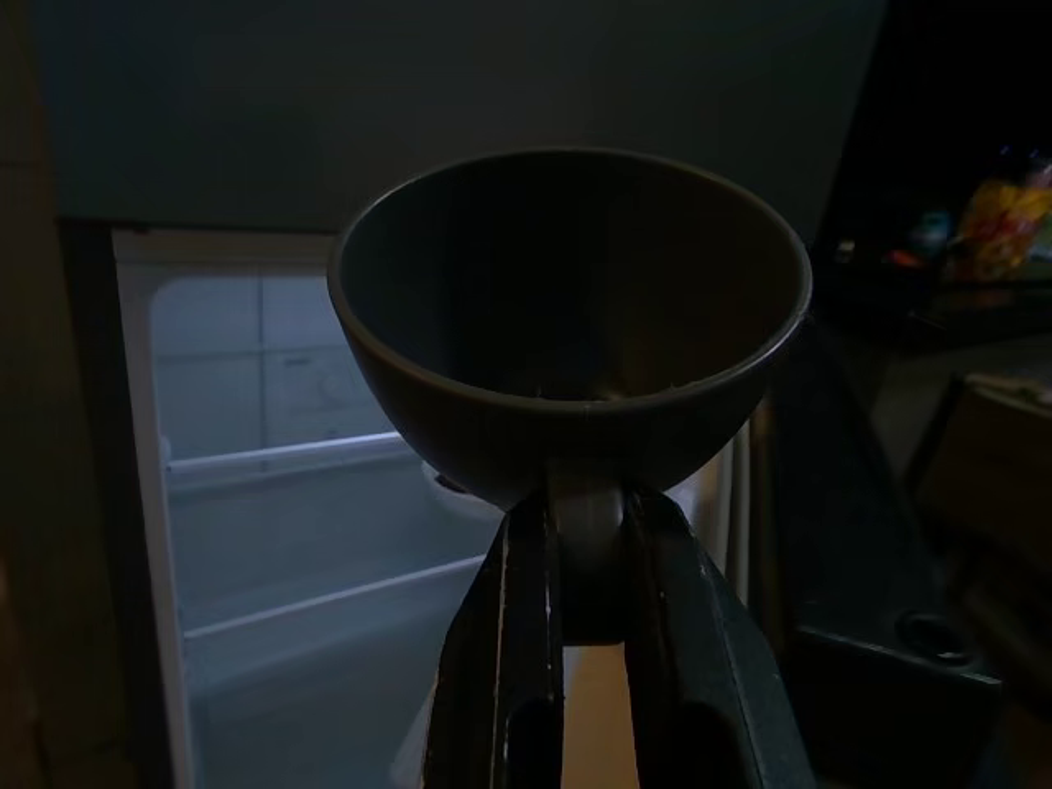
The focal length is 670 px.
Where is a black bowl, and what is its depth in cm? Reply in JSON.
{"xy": [585, 308], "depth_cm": 17.7}
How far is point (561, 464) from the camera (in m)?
0.100
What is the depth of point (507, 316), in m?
0.174
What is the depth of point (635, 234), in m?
0.164
